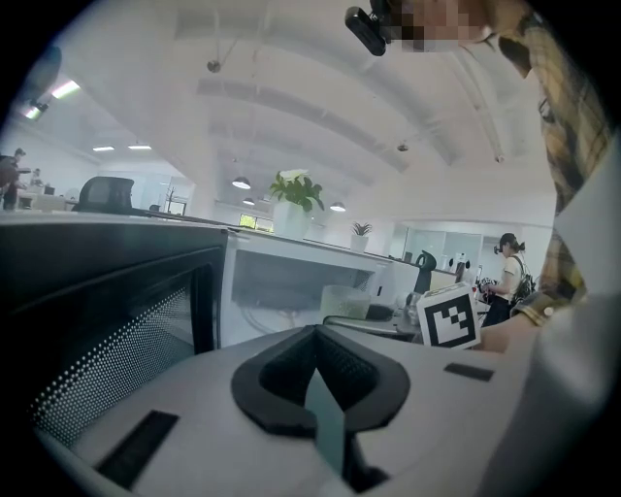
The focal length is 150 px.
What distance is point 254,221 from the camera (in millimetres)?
5862

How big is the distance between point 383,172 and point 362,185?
99.6 centimetres

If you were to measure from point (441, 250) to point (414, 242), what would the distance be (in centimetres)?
88.5

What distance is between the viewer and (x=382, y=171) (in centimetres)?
378.0

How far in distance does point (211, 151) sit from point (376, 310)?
553.5 centimetres

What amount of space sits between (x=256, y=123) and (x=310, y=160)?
181.8cm

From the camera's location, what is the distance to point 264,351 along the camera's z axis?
2.60 inches

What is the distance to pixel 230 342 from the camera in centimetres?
22.5

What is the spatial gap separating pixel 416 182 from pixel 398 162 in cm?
75.8

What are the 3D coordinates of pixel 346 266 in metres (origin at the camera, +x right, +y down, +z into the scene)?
(0.066, 0.030, 0.280)

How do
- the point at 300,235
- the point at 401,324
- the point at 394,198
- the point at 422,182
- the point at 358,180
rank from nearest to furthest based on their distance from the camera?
the point at 401,324
the point at 300,235
the point at 422,182
the point at 394,198
the point at 358,180

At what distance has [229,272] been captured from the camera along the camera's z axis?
20.6 centimetres

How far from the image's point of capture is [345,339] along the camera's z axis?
8.1cm

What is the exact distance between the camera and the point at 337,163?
3918 millimetres

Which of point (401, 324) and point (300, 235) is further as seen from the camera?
point (300, 235)

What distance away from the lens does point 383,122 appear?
2229 millimetres

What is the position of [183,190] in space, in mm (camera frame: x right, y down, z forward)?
(-4005, -1873, 3498)

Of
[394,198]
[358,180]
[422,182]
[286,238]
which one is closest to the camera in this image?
[286,238]

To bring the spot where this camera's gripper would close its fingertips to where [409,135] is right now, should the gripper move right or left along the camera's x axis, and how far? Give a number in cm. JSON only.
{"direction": "right", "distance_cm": 202.2}

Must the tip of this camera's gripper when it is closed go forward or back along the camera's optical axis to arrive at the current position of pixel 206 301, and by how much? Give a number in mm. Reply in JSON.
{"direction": "forward", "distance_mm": 44}

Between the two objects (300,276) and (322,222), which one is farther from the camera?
(322,222)

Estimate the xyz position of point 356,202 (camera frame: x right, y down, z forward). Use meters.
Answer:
(1.570, -1.755, 5.034)

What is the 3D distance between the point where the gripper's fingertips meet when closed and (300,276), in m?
0.421

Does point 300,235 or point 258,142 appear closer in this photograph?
point 300,235

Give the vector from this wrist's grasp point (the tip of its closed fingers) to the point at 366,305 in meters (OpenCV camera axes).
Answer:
(0.069, 0.025, 0.089)

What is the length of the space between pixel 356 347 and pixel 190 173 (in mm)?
5188

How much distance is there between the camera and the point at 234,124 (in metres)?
2.720
